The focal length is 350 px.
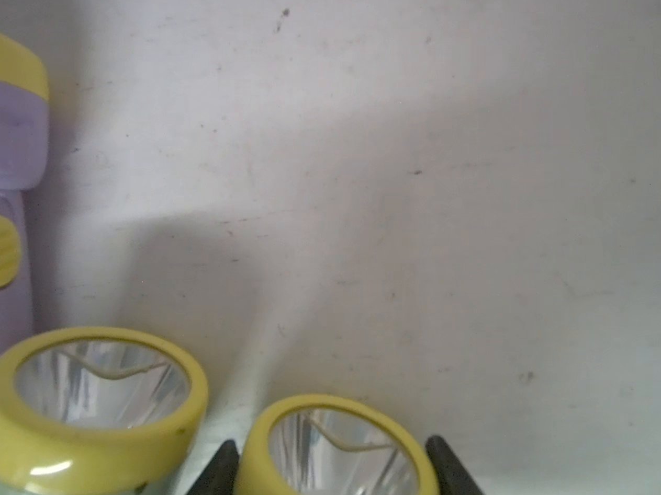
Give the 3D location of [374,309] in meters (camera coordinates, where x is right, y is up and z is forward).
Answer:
(0.013, -0.017, 0.102)

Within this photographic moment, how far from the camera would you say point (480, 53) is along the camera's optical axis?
98 millimetres

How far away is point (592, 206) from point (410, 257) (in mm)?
52

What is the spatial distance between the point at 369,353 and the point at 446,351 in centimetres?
2.2

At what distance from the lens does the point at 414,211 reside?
10.1 centimetres

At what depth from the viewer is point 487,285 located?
10.0 centimetres

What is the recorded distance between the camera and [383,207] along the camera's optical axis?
101mm

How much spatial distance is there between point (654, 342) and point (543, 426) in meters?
0.04

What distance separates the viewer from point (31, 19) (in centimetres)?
10.4

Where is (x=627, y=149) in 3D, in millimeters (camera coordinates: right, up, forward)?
(82, 25, 97)

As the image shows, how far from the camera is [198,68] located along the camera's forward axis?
10.1 cm

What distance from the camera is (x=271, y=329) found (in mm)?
104

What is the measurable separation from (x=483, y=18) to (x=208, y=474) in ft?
0.42

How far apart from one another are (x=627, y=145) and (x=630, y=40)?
2.6 centimetres

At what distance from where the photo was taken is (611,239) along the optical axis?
0.10 metres

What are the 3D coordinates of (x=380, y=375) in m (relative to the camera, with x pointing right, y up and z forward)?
(0.015, -0.035, 0.103)

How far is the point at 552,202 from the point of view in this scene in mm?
98

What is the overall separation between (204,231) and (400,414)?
76 millimetres
